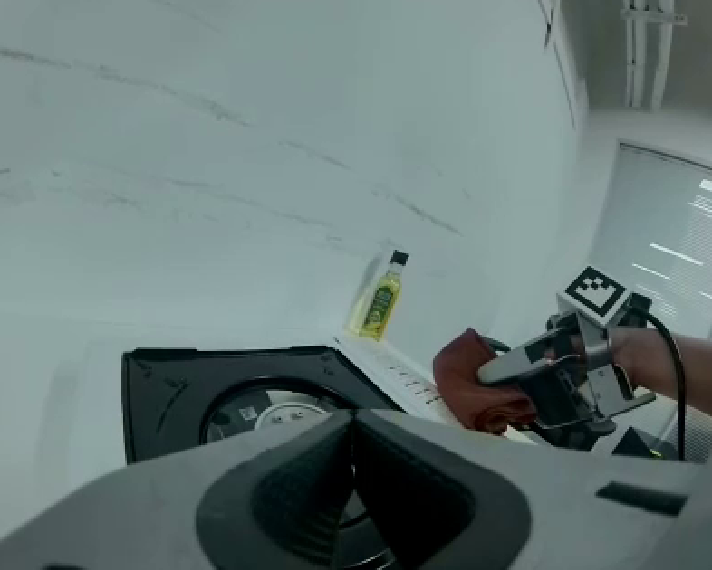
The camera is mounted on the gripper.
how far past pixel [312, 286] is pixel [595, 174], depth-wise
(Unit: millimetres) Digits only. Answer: 1217
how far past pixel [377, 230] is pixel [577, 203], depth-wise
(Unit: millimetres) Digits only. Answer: 1251
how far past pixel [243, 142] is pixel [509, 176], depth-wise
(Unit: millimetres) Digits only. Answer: 596
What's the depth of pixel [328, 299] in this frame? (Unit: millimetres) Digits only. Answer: 560
